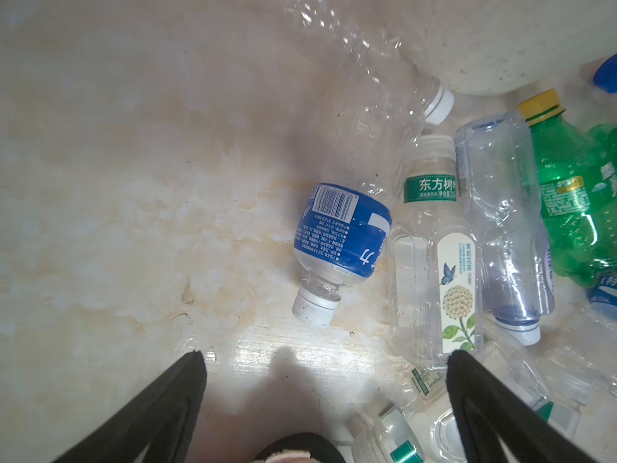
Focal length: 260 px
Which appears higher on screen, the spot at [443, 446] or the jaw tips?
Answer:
the jaw tips
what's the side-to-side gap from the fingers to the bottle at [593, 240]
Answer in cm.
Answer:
22.6 cm to the right
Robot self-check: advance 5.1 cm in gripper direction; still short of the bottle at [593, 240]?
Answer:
yep
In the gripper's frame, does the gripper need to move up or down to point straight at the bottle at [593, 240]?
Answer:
down
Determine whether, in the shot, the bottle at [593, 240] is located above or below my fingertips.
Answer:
above
